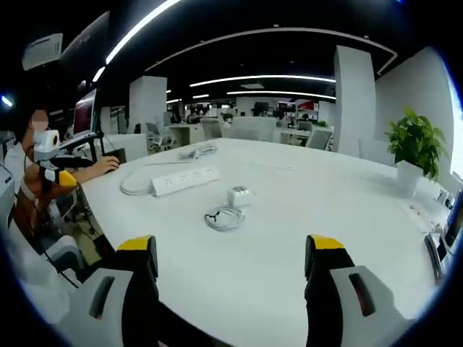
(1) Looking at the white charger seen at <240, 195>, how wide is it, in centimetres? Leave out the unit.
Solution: 5.6
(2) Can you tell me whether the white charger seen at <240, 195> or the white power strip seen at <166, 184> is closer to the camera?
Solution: white charger
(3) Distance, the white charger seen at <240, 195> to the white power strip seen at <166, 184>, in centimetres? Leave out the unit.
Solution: 19.8
